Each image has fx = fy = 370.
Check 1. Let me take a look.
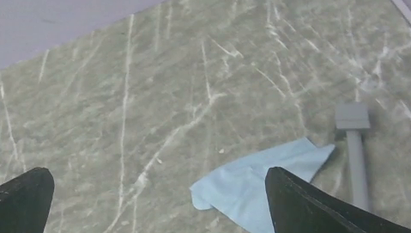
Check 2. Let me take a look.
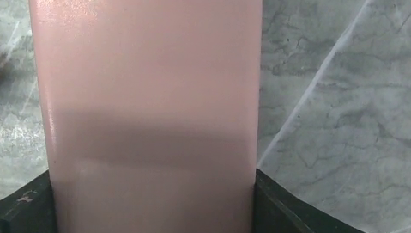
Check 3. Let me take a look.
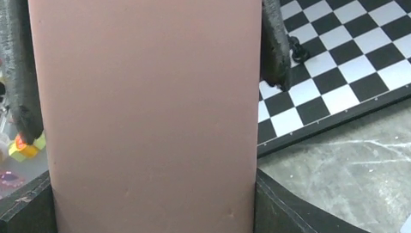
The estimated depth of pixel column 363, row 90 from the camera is 48.2 cm.
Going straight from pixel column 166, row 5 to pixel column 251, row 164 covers 5.7 cm.
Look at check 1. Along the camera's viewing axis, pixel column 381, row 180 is 40.0 cm out.
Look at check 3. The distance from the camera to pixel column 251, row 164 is 12.4 cm.
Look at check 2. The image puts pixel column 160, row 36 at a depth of 10.6 cm.
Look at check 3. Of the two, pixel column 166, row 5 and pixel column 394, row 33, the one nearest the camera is pixel column 166, row 5.
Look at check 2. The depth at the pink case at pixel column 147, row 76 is 10.8 cm.
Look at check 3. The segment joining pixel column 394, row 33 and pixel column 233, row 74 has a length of 47.1 cm.
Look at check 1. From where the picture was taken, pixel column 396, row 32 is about 47.7 cm away.
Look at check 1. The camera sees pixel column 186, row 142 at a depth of 46.3 cm.
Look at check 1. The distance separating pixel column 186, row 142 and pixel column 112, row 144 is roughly 10.0 cm.
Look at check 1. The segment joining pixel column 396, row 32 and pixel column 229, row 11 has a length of 21.5 cm.
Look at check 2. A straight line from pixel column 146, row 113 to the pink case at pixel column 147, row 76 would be 1.1 cm long.
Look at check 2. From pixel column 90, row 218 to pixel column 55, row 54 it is 5.3 cm.
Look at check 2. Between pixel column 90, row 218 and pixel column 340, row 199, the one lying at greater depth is pixel column 340, row 199.
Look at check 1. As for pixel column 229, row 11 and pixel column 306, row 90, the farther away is pixel column 229, row 11.
